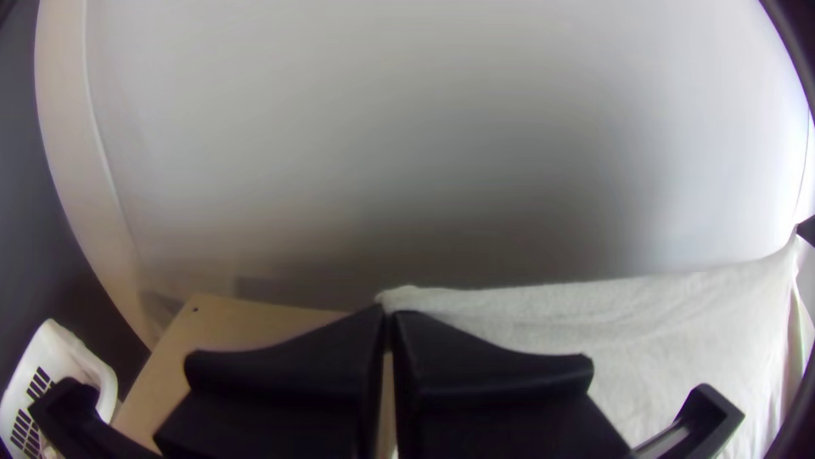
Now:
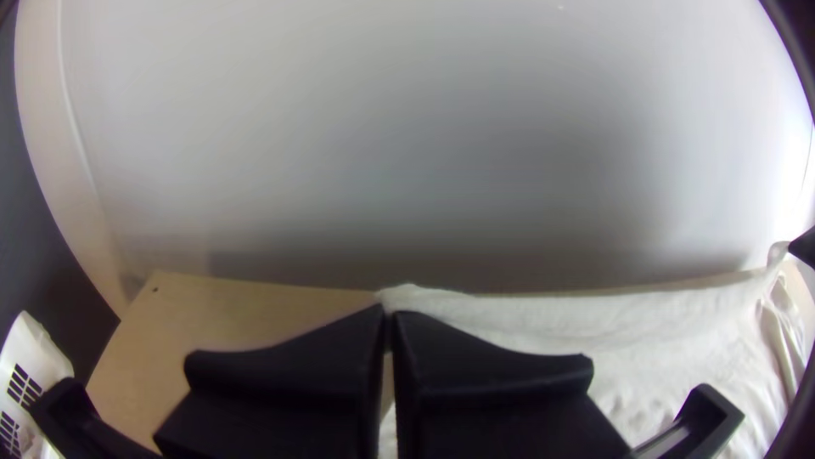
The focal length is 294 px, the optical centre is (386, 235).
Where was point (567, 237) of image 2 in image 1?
[552, 269]
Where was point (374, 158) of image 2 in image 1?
[386, 205]
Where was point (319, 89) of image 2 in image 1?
[340, 147]
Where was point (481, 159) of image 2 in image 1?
[475, 206]
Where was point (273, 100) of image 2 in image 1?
[301, 153]
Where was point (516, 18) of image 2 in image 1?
[506, 85]
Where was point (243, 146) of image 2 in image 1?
[273, 189]
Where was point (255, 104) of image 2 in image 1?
[285, 155]
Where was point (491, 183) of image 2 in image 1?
[484, 225]
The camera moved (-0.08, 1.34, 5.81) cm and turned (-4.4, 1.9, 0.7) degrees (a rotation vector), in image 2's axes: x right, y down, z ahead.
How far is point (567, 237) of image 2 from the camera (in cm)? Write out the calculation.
Same point in image 1: (552, 269)
Lens distortion: too large to triangulate
Depth by eye ≈ 29.2 cm
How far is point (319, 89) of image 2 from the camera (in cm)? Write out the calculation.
Same point in image 1: (340, 147)
Lens distortion: too large to triangulate
Depth by eye ≈ 23.3 cm
